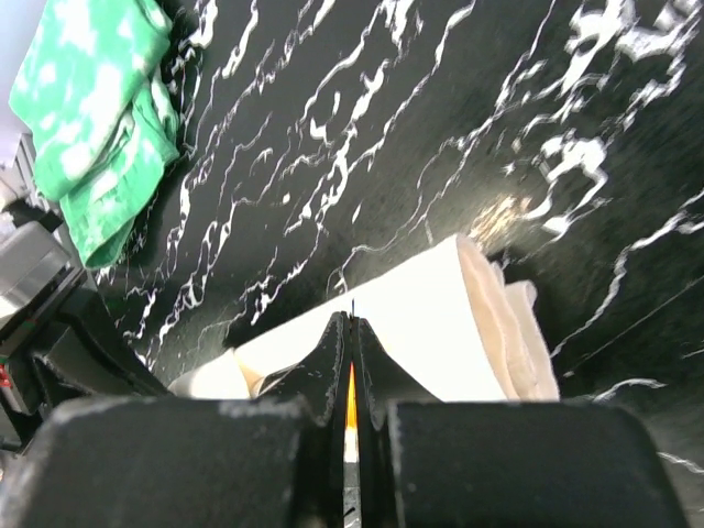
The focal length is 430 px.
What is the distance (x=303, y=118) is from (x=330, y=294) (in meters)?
0.113

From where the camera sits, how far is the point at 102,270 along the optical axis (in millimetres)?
452

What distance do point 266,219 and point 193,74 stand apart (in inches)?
6.14

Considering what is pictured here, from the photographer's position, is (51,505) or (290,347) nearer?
(51,505)

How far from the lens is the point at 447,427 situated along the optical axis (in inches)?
1.30

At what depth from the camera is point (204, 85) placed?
13.40 inches

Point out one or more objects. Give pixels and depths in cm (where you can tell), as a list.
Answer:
- fork [351,396]
- napkin [440,319]: 16.3 cm

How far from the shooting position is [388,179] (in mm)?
234

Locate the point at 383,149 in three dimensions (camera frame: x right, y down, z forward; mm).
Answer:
(15, -66, 236)

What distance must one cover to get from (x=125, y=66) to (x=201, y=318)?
0.723ft

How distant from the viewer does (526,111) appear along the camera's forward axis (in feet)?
0.624

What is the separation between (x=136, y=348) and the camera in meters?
0.406

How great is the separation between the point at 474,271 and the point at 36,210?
0.675ft

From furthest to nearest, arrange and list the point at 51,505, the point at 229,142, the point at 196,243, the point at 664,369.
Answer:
the point at 196,243 > the point at 229,142 > the point at 664,369 > the point at 51,505

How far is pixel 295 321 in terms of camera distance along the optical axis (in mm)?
233

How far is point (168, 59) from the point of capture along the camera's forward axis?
37.3 cm

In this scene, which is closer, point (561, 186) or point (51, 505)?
point (51, 505)

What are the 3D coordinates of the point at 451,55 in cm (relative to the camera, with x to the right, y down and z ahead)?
(4.7, -10.5, 21.2)
